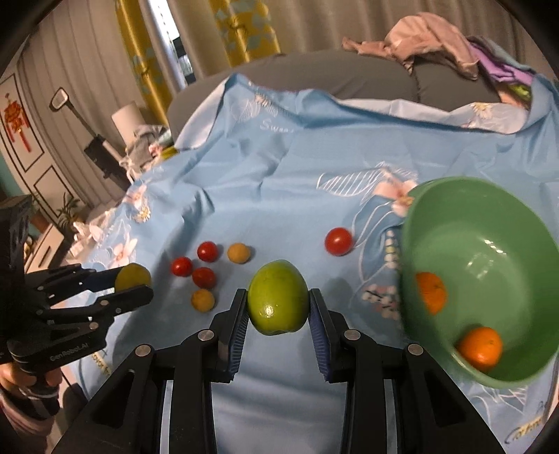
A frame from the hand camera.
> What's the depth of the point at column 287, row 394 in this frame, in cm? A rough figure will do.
Looks like 13 cm.
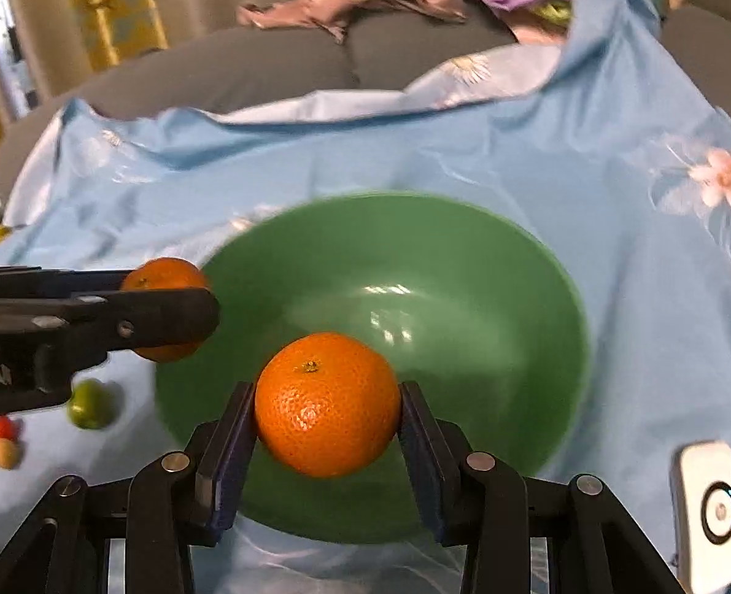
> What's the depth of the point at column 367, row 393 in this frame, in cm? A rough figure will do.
Looks like 10 cm.
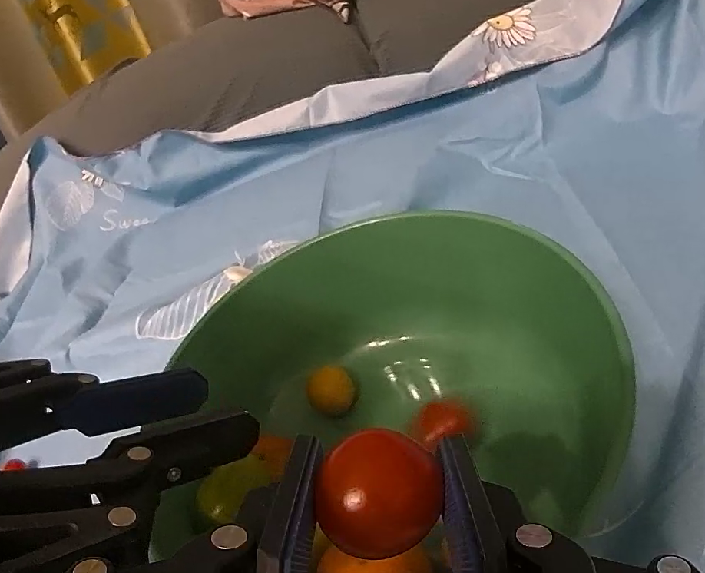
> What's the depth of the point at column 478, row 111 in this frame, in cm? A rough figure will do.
Looks like 47 cm.
